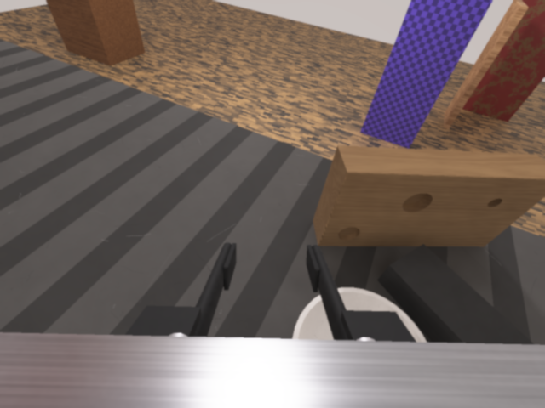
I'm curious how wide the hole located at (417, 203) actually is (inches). 0.8
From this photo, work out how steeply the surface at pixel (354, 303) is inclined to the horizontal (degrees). 57
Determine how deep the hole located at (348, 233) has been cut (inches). 0.2
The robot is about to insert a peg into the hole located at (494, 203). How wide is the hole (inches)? 0.4
